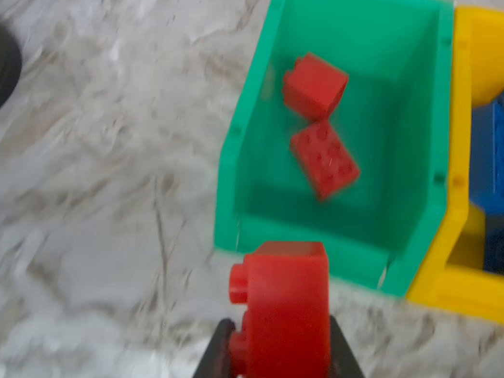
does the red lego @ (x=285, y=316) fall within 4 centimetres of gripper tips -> Yes
